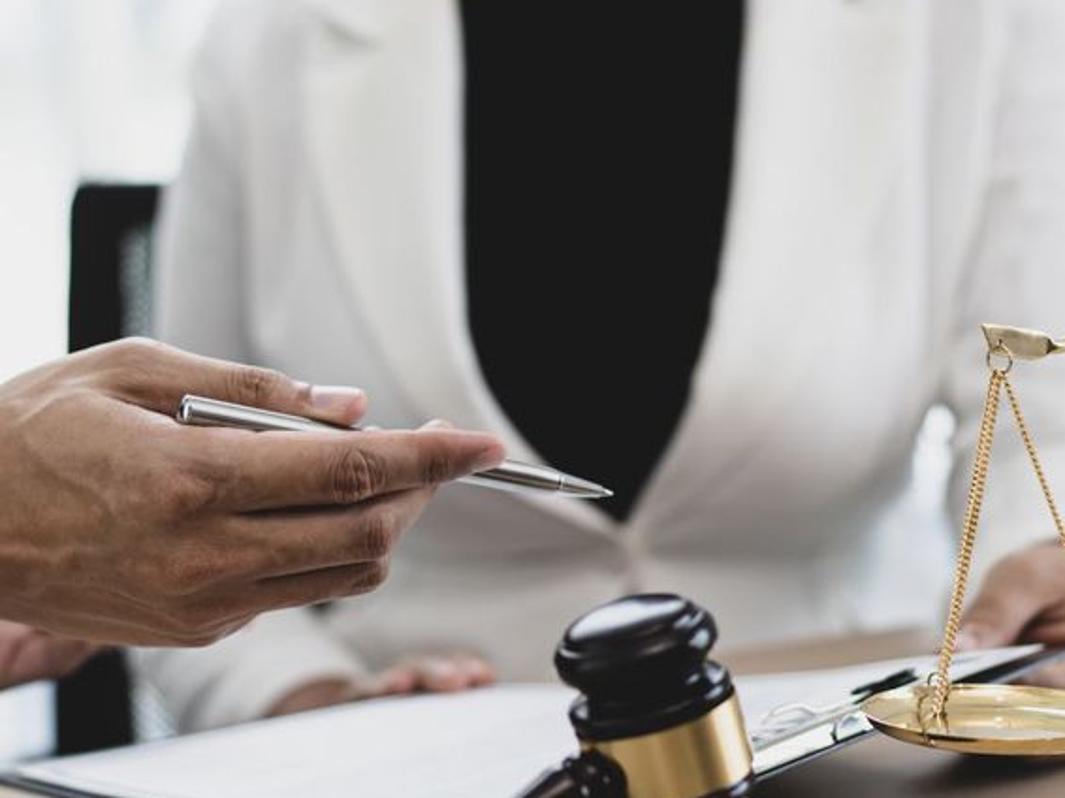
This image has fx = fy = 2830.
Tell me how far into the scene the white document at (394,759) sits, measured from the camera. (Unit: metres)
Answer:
The depth is 0.797 metres.
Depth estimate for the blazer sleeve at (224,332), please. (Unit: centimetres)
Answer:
I'd say 129.6 centimetres.
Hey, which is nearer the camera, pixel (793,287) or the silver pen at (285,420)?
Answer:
That would be the silver pen at (285,420).
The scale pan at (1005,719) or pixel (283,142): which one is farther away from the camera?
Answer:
Looks like pixel (283,142).
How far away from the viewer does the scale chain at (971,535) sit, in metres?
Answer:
Roughly 0.680 metres.
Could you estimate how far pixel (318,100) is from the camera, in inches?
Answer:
About 50.7 inches.
